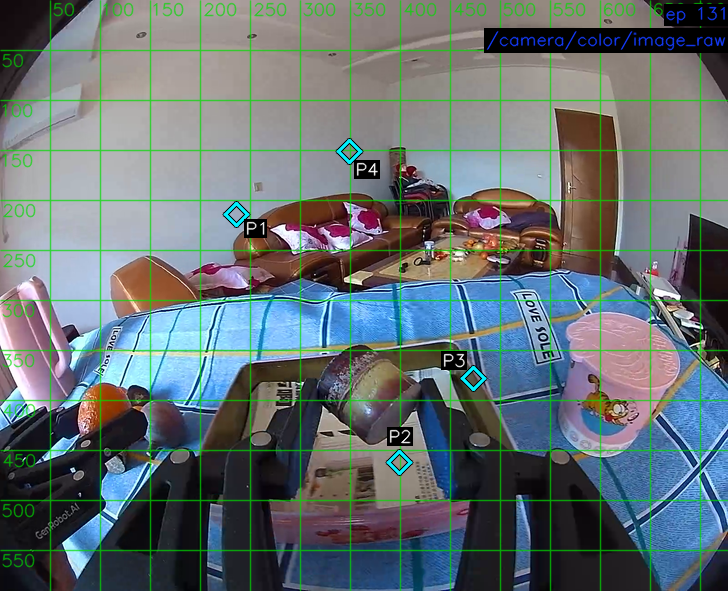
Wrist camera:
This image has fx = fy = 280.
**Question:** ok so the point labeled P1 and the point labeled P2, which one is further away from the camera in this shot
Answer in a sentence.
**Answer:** From the camera's viewpoint, the farther of the point labeled P1 and the point labeled P2 is the point labeled P1.

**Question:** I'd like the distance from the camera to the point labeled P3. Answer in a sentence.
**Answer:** The depth of the point labeled P3 is 0.20 m.

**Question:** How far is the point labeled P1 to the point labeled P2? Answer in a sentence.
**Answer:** The direct distance between the point labeled P1 and the point labeled P2 works out to 2.65 m.

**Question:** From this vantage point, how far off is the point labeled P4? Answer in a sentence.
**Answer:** The point labeled P4 lies at roughly 3.23 m from the camera.

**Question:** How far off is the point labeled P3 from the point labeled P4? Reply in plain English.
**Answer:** Straight-line distance, the point labeled P4 to the point labeled P3: 3.75 m.

